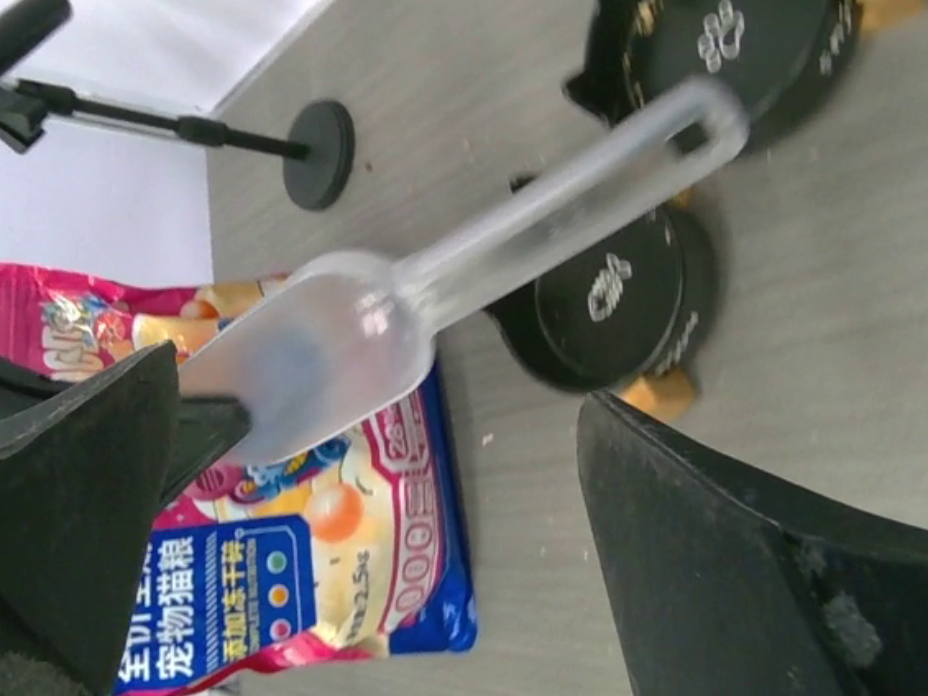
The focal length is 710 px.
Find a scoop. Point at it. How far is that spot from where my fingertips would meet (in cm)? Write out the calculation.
Where the fingertips would meet: pixel (367, 401), depth ≈ 14.9 cm
Scoop: pixel (327, 352), depth ≈ 25.7 cm
Ahead = object depth - fingertip depth = 25.7 - 14.9 = 10.8 cm
Right of the fingertips ≈ -1.6 cm
Down from the fingertips ≈ -0.5 cm
Distance = √(ahead² + right² + down²) = √(10.8² + (-1.6)² + (-0.5)²) = 10.9 cm
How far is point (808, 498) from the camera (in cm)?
8.8
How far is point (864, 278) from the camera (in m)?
0.335
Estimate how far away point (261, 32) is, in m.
0.793
